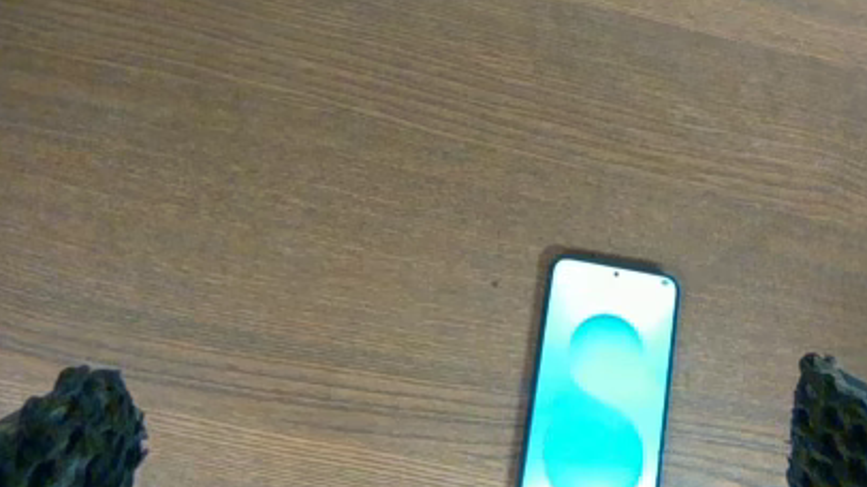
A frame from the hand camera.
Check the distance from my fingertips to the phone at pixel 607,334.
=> 308 mm in a straight line.
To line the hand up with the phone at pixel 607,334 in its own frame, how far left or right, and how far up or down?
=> Shift 78 mm to the right and 184 mm down.
